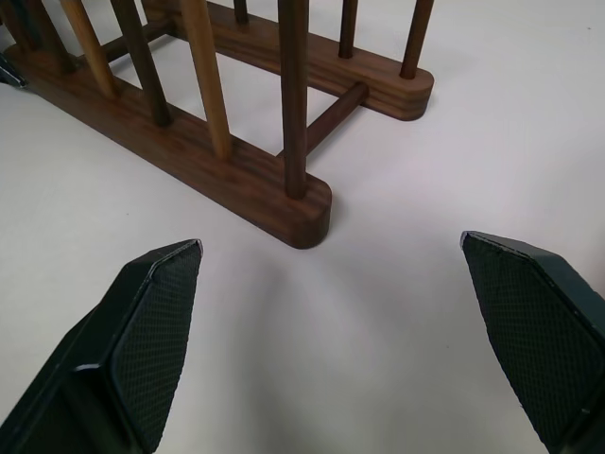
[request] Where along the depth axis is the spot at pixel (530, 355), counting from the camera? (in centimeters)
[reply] It's about 7.3cm away.
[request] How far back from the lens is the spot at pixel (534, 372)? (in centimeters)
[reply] Looks like 7.1cm.
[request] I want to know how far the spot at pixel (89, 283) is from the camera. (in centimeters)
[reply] That's 14.5cm.
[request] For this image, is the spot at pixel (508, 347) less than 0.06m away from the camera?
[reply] No
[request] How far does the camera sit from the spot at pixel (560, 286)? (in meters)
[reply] Estimated at 0.067m.
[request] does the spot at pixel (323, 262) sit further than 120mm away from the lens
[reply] Yes
